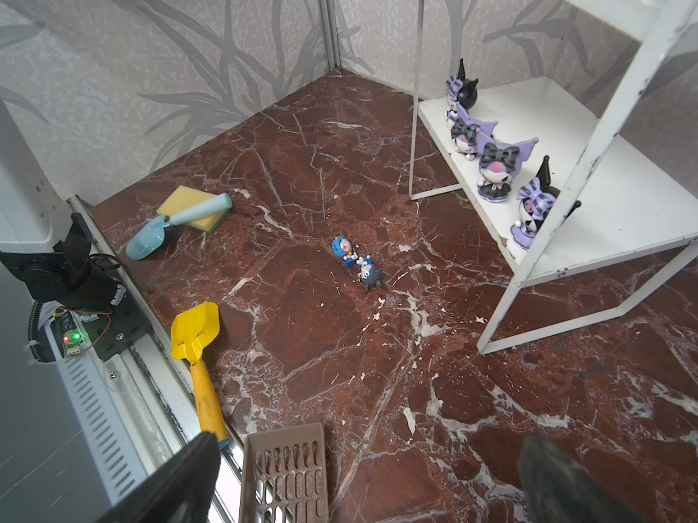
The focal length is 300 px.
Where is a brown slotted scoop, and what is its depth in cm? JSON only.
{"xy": [284, 496], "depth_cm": 32.4}
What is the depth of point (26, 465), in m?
0.360
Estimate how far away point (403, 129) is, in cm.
68.2
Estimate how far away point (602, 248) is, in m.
0.272
